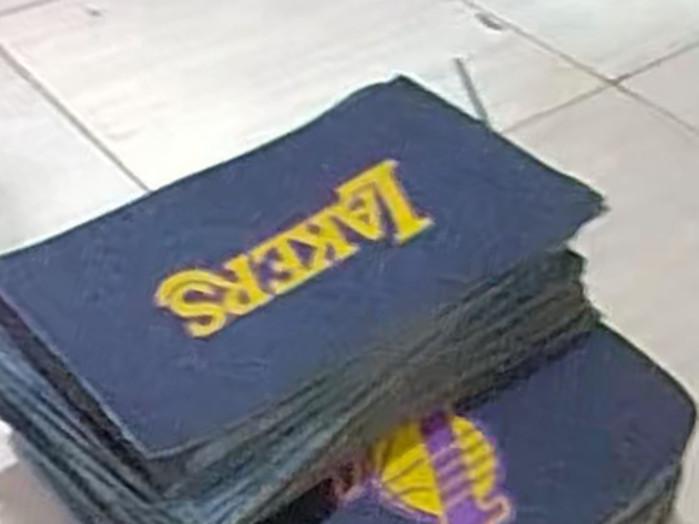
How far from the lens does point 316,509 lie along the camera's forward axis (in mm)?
551

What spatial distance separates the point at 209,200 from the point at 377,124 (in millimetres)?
108

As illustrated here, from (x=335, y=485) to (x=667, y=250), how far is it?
0.351 m

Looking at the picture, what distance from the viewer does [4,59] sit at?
956 millimetres

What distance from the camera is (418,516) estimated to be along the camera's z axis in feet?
1.800

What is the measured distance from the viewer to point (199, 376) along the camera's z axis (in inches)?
20.34

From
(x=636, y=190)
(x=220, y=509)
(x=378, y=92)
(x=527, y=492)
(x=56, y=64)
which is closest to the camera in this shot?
(x=220, y=509)

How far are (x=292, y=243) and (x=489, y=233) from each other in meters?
0.097

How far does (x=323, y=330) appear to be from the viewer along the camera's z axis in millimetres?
544

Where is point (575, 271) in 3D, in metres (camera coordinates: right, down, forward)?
(0.124, 0.005, 0.655)

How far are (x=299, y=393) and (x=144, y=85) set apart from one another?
0.505 metres

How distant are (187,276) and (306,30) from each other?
0.516 meters

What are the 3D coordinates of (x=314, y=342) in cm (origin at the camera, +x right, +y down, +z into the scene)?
(-1.6, 3.7, 53.8)

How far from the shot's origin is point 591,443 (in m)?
0.591

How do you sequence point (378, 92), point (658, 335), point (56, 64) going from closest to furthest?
1. point (378, 92)
2. point (658, 335)
3. point (56, 64)

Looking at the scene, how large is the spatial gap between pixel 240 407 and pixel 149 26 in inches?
24.02

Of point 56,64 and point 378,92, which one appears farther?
point 56,64

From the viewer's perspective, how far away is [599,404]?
2.002 ft

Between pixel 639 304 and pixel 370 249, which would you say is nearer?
pixel 370 249

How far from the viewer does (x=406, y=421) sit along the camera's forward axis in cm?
58.0

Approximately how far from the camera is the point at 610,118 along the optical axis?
94.2cm

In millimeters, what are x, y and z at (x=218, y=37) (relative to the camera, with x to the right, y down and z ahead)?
(-113, -195, 1009)

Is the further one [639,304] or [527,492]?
[639,304]
